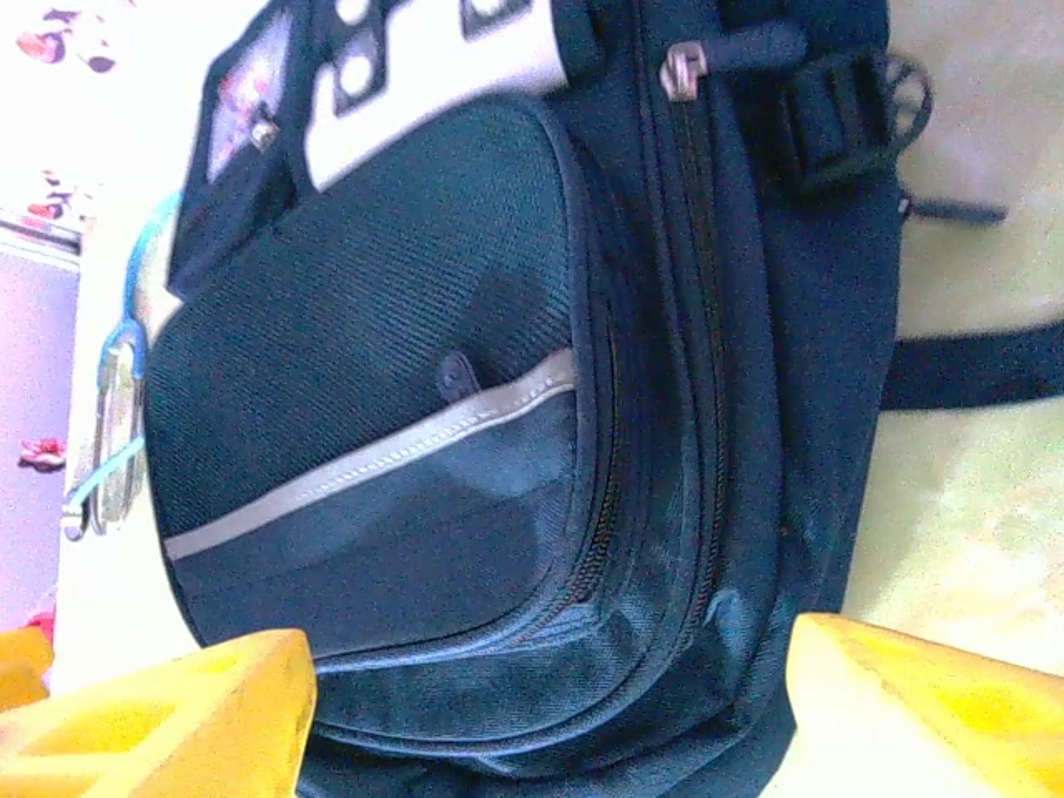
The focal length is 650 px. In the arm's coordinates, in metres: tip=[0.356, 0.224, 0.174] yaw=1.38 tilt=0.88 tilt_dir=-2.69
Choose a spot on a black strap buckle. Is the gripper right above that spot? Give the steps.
Black strap buckle: pixel (852, 108)
Where the gripper would land: (748, 607)
Error right in the picture ≈ 0.038 m
Error up in the picture ≈ 0.129 m
Picture right, in the arm's axes = (cos(yaw), sin(yaw)) = (cos(1.38), sin(1.38)) = (0.190, 0.982)
Picture up, in the arm's axes = (-sin(yaw), cos(yaw)) = (-0.982, 0.190)
Move = error right × picture right + error up × picture up = 0.038 × (0.190, 0.982) + 0.129 × (-0.982, 0.190) = (-0.119, 0.062) m
Target = tip + move = (0.356, 0.224) + (-0.119, 0.062) = (0.237, 0.286) m
Length of the move = √((-0.119)² + 0.062²) = 0.134 m
Lined up (within 0.02 m)? 0.134 ≥ 0.02, so no
